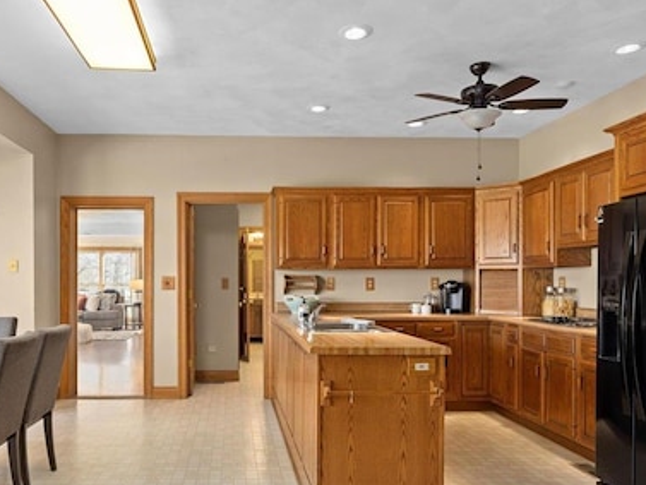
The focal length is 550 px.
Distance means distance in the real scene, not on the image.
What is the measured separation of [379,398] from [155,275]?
344 cm

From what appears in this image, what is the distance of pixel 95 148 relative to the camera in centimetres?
551

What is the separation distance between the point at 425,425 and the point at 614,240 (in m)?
1.61

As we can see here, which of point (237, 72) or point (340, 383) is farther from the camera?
point (237, 72)

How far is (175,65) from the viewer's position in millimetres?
3850

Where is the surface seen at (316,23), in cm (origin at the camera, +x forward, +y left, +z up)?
(333, 6, 128)

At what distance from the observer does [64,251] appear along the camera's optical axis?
5373 millimetres

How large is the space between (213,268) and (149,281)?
121cm

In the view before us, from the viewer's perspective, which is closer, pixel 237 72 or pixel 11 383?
pixel 11 383

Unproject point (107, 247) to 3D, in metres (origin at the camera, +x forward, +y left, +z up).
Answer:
(13.06, 5.37, -0.13)

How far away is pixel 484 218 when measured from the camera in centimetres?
569

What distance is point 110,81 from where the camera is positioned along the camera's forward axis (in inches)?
161

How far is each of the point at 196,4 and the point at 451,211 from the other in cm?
354

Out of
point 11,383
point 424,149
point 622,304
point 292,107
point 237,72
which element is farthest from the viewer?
point 424,149

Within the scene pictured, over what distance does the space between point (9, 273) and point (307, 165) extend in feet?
10.3

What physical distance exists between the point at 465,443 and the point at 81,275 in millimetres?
11121

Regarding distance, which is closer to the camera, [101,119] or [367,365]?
[367,365]

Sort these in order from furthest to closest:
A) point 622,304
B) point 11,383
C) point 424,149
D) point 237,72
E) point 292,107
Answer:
point 424,149 > point 292,107 > point 237,72 > point 622,304 > point 11,383

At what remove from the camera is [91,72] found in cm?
390

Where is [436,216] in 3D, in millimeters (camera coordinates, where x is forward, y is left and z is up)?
(5746, -1110, 244)

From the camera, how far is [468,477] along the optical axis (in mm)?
3560

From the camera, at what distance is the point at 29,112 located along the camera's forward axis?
4.70m

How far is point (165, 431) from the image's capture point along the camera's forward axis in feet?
14.0
